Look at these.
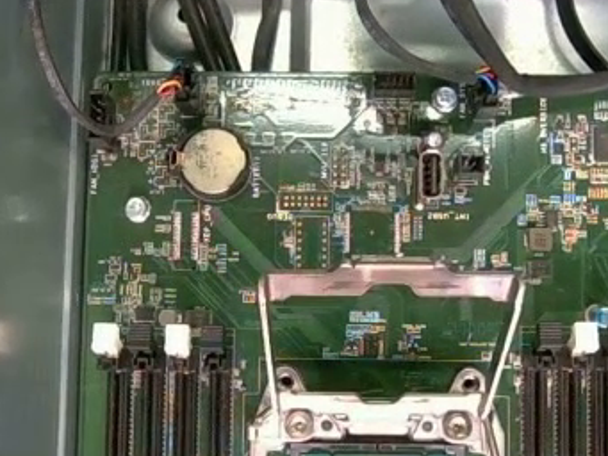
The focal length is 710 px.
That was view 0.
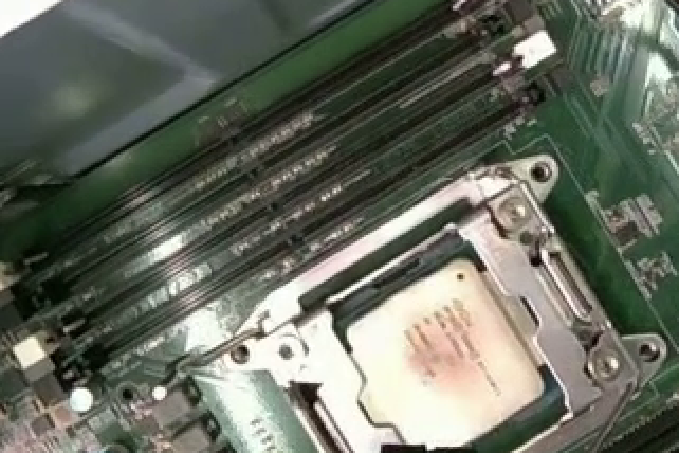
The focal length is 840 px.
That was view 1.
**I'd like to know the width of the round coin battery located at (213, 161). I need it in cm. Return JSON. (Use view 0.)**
{"value_cm": 2.4}

